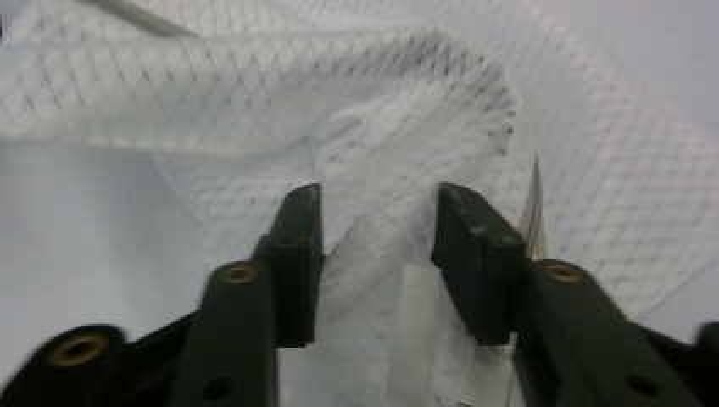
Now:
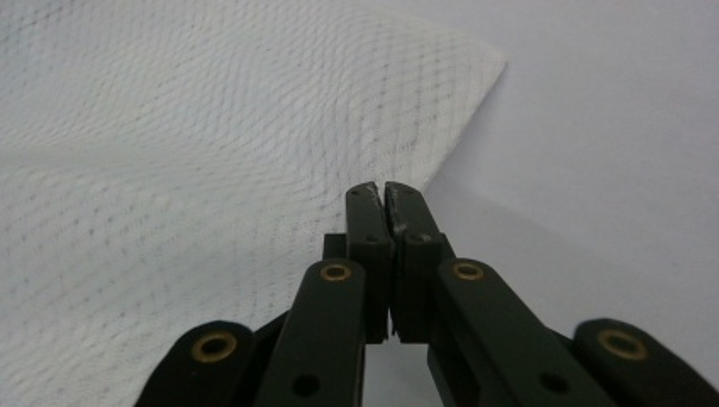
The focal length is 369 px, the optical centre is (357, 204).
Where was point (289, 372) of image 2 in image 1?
on the gripper
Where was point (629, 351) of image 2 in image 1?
on the gripper
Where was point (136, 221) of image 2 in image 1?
hidden
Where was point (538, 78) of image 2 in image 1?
out of view
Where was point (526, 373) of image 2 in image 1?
on the gripper
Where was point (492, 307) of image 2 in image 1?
on the gripper
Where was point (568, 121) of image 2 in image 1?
out of view
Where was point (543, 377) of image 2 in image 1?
on the gripper
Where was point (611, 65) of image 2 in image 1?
out of view
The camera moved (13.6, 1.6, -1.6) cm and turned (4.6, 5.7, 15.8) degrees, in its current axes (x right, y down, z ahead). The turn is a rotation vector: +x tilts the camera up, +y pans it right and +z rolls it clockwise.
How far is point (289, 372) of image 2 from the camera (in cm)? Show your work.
Match in image 1: it moves with the camera, so can't triangulate
Depth ≈ 5.1 cm
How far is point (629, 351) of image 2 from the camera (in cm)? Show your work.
Match in image 1: it moves with the camera, so can't triangulate
Depth ≈ 5.7 cm
